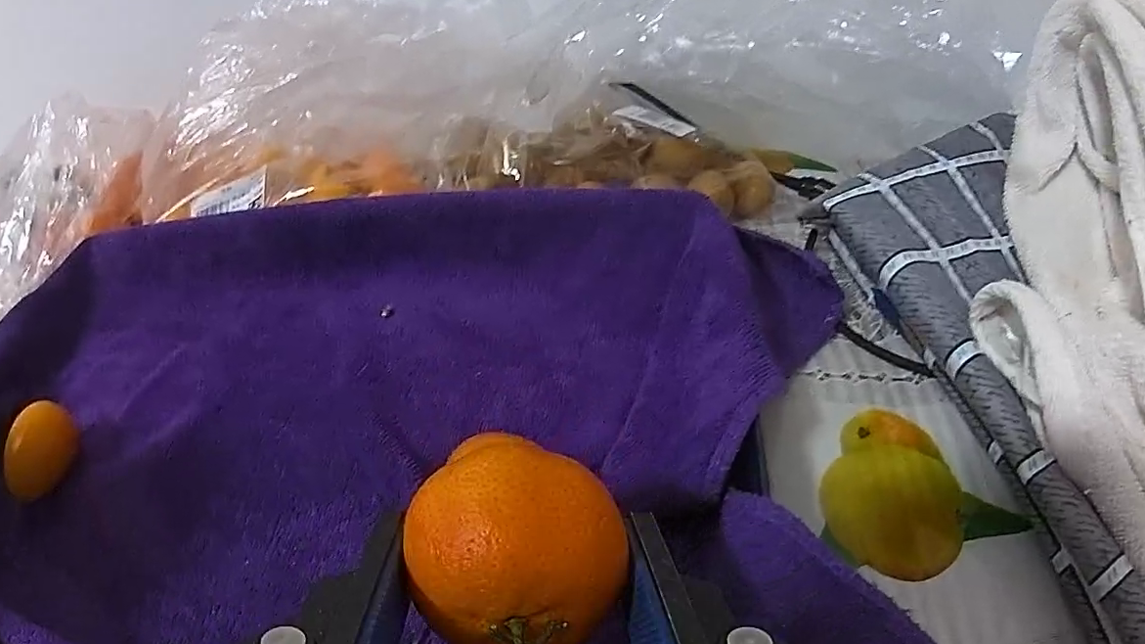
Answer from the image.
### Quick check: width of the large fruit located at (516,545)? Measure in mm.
Around 39 millimetres

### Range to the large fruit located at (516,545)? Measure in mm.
Around 93 millimetres

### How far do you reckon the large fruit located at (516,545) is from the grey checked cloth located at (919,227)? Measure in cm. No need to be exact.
Around 20 centimetres

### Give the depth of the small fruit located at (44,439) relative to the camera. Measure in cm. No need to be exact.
Around 18 centimetres

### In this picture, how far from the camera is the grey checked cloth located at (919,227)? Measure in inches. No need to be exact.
Around 7 inches

